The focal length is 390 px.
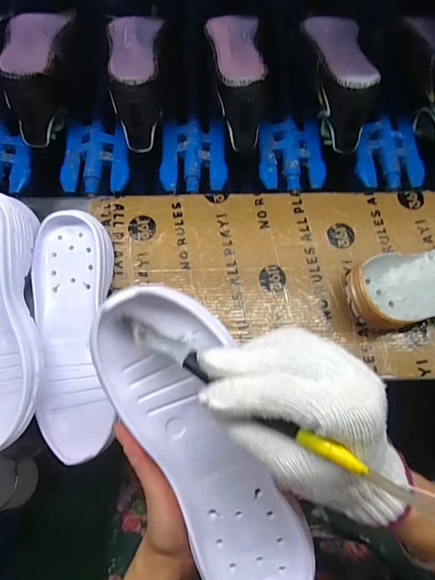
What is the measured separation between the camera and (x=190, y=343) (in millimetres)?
273

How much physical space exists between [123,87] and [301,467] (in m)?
0.444

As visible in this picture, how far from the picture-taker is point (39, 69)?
467 mm

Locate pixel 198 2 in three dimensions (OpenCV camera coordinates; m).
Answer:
(-0.031, -0.473, 0.635)

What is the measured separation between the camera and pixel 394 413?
1159 millimetres

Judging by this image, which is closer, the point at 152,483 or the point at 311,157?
the point at 152,483

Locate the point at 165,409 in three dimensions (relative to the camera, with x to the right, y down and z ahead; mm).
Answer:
(-39, 89, 288)

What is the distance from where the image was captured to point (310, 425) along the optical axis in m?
0.204

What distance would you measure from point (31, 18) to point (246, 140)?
350mm

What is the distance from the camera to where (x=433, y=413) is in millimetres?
1065

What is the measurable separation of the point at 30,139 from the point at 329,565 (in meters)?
0.605

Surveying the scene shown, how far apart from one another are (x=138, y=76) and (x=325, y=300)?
0.343 metres

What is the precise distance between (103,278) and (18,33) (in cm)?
36.3

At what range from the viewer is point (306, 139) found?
561 millimetres

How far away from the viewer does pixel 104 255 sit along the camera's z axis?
43.7 cm

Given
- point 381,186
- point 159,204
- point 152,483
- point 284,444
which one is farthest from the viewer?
point 381,186

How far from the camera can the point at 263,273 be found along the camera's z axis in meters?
0.461

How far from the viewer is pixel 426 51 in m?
0.512

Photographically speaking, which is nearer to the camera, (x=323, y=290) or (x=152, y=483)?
(x=152, y=483)

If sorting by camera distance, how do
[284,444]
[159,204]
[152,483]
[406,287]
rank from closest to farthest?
[284,444] < [152,483] < [406,287] < [159,204]

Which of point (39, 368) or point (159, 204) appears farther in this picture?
point (159, 204)

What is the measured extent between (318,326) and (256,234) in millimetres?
133

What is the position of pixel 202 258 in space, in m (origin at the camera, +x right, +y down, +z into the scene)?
(-0.018, -0.038, 0.465)
